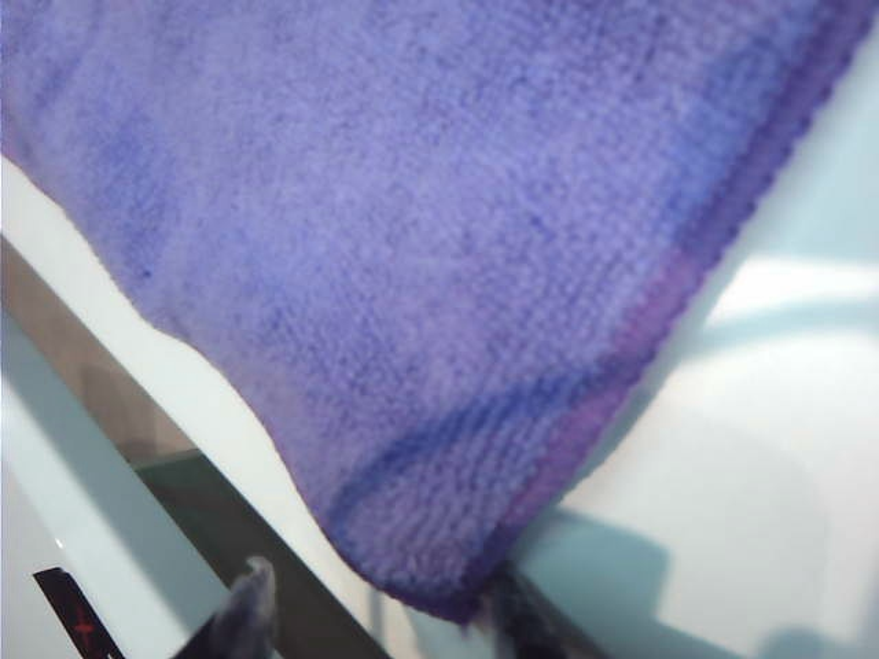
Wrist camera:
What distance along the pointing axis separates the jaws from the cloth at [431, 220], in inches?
About 1.2 inches
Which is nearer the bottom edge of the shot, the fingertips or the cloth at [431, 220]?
The fingertips
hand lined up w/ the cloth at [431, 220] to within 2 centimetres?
Nope
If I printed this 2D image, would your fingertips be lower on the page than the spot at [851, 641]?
Nope
